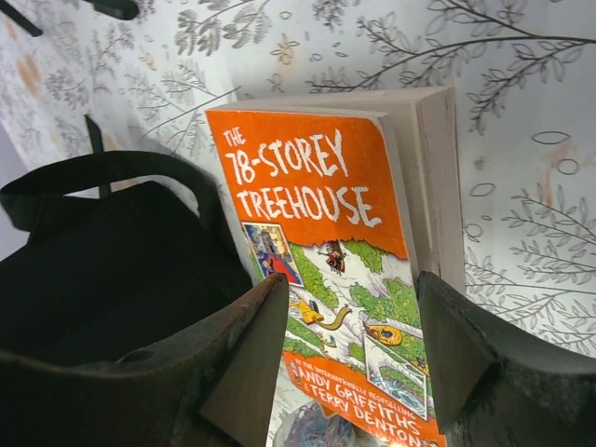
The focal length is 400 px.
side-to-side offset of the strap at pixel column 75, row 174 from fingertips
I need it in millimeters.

left by 209 millimeters

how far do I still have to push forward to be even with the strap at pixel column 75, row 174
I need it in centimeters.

around 14.1 centimeters

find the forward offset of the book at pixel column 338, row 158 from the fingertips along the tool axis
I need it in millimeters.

around 23 millimeters

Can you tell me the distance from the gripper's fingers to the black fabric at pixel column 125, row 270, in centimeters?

around 20.2 centimeters

